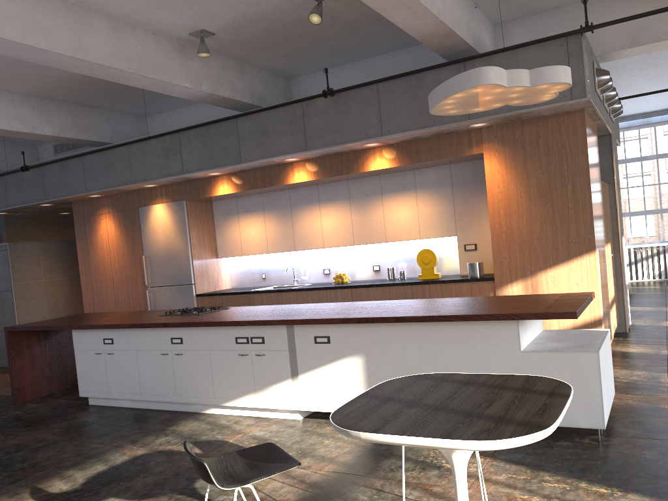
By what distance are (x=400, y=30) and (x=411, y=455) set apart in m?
4.78

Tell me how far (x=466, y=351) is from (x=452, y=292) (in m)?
2.27

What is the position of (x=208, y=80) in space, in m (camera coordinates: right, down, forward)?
(-1.74, -2.11, 6.68)

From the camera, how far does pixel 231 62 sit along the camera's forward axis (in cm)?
707

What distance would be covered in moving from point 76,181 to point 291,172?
3678 mm

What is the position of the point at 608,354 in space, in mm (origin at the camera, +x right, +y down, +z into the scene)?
(1976, 723, 4570)

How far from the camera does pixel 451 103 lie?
189 inches

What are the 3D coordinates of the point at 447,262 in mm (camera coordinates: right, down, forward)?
(1155, -7, 7529)

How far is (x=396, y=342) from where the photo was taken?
4.75m

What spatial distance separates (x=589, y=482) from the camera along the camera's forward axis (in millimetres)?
3491

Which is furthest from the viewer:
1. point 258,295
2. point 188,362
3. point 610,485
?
point 258,295

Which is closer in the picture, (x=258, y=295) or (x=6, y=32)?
(x=6, y=32)

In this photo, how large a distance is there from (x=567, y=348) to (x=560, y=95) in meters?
2.62

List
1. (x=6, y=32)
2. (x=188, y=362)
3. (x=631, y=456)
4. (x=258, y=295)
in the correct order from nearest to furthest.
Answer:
(x=631, y=456) < (x=6, y=32) < (x=188, y=362) < (x=258, y=295)

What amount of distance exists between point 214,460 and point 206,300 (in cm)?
623

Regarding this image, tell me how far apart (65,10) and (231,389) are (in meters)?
3.74

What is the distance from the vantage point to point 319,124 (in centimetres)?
680

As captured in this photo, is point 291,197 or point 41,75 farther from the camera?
point 291,197

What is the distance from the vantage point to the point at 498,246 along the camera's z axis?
641 centimetres

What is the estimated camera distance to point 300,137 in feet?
22.8

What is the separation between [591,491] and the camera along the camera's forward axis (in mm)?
3371

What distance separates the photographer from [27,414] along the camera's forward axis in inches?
257

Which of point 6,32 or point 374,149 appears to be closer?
point 6,32
